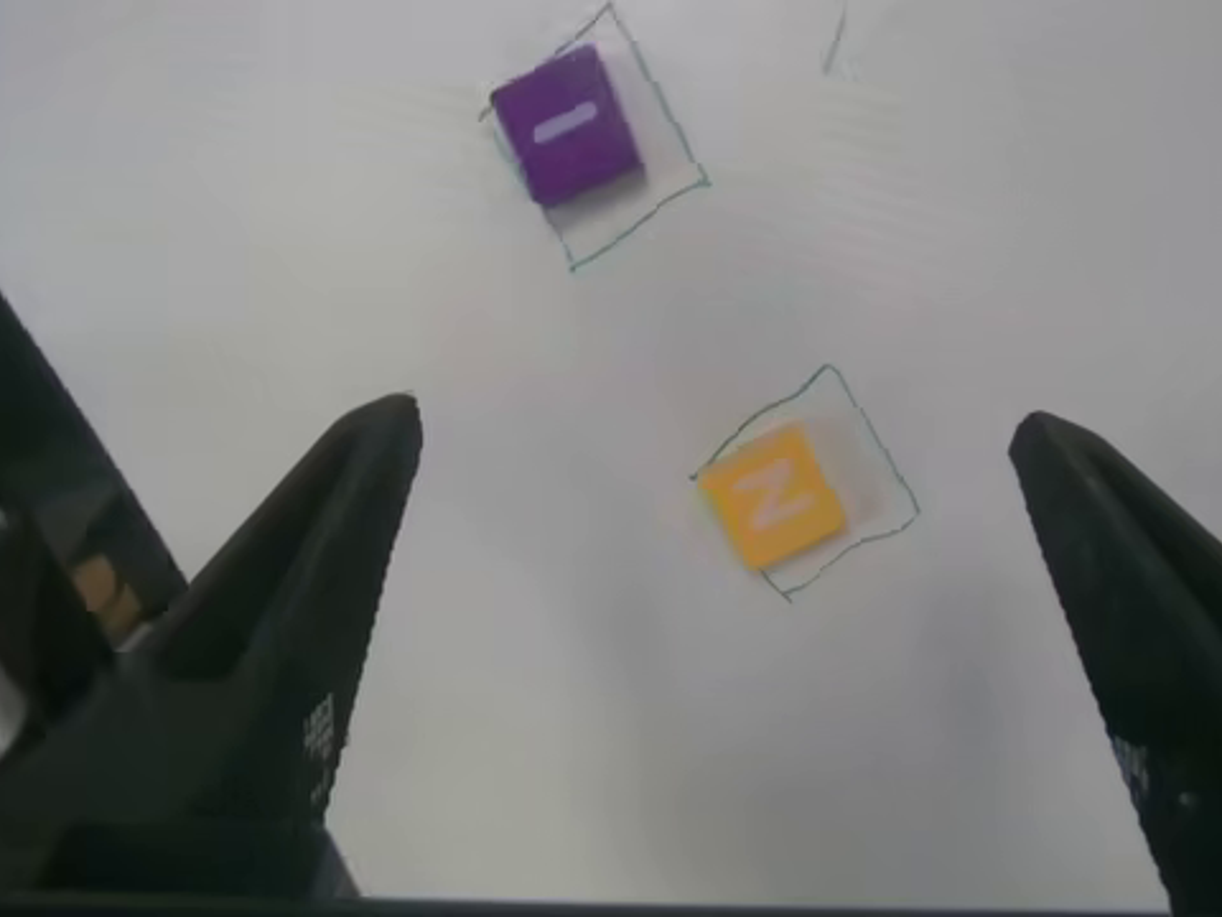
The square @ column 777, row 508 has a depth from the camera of 22.5 cm.
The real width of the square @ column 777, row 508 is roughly 3.0 cm.
